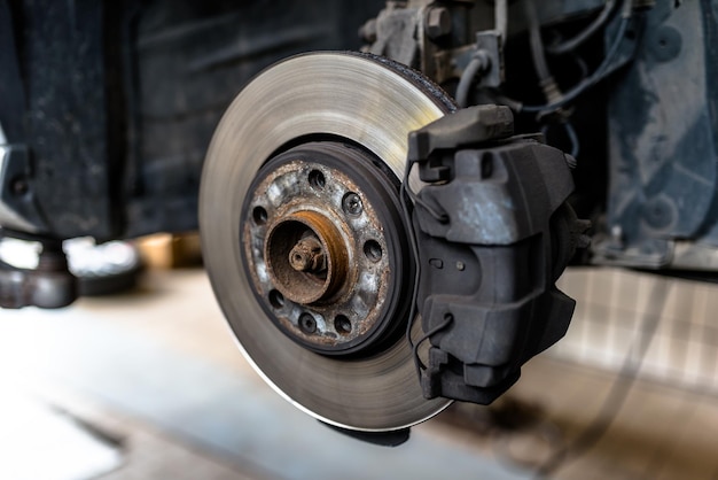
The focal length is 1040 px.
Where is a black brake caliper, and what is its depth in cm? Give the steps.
Location: (489, 250)
Opposite edges: (486, 402), (491, 106)
Size in pixels = √((491 − 486)² + (402 − 106)²) = 296 px
Actual size ≈ 22.1 cm
Depth = focal length × actual size / size in pixels = 1040 × 22.1 / 296 = 77.6 cm
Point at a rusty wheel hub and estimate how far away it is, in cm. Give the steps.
Location: (327, 247)
Opposite edges: (306, 144), (348, 353)
Size in pixels = √((348 − 306)² + (353 − 144)²) = 213 px
Actual size ≈ 17.9 cm
Depth = focal length × actual size / size in pixels = 1040 × 17.9 / 213 = 87.4 cm
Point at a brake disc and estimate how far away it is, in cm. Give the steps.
Location: (320, 232)
Opposite edges: (306, 56), (337, 425)
Size in pixels = √((337 − 306)² + (425 − 56)²) = 370 px
Actual size ≈ 31.9 cm
Depth = focal length × actual size / size in pixels = 1040 × 31.9 / 370 = 89.7 cm
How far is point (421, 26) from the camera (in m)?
0.934
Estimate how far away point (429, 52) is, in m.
0.951
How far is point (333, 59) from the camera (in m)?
0.882
